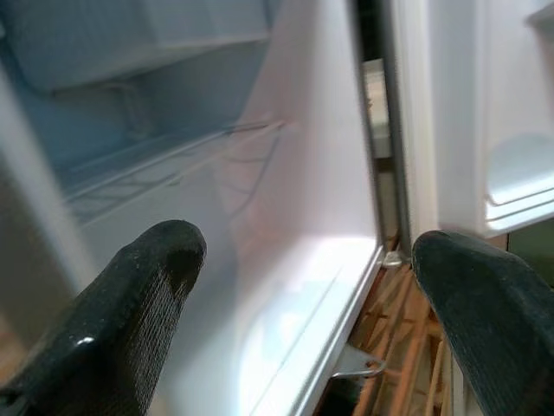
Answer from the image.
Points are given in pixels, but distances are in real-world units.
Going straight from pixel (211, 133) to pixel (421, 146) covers 11 in.
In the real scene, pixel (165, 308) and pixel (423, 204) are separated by 16 in, point to point.
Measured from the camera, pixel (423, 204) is 17 in away.
